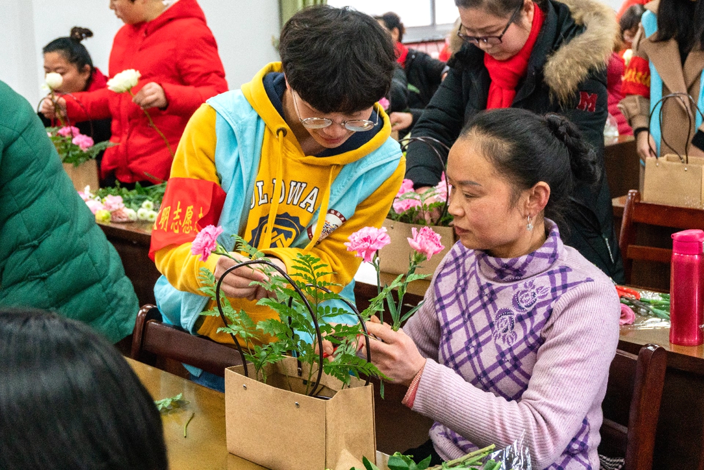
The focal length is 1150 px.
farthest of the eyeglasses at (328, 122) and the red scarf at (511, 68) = The red scarf.
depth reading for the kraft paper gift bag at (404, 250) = 2.48 m.
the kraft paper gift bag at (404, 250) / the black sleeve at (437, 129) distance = 0.42 m.
